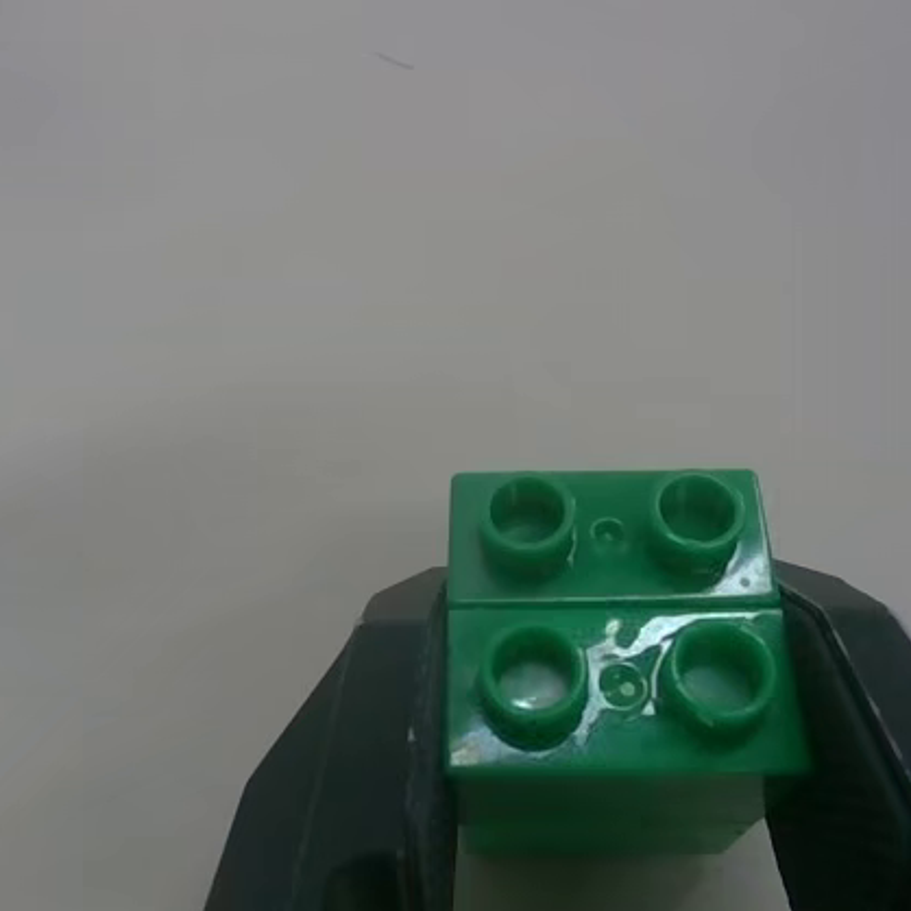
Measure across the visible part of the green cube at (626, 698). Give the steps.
Physical size ≈ 4.1 cm
Endpoints: (624, 474), (628, 853)
Apparent size = sqrt((628 - 624)^2 + (853 - 474)^2) = 379 px
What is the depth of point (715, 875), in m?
0.093
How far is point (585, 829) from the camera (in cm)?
8.9
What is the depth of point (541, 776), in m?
0.074
